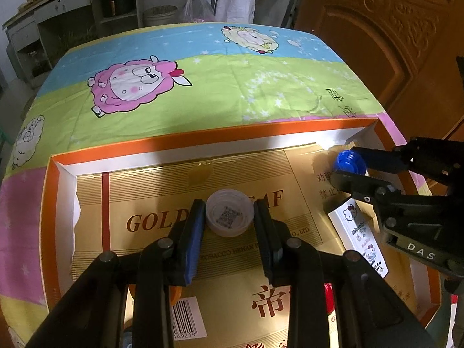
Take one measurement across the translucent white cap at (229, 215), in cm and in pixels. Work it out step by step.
True size ≈ 3.1 cm
Opposite edges: (229, 189), (229, 237)
Size in the image = 237 - 189 = 48 px
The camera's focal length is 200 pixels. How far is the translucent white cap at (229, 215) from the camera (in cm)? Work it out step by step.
Depth = focal length * true size / size in the image = 200 * 3.1 / 48 = 12.9 cm
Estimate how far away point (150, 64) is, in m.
0.22
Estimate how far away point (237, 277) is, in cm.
10.5
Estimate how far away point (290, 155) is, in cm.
16.3
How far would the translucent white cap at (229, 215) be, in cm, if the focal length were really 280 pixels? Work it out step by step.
Depth = focal length * true size / size in the image = 280 * 3.1 / 48 = 18.1 cm
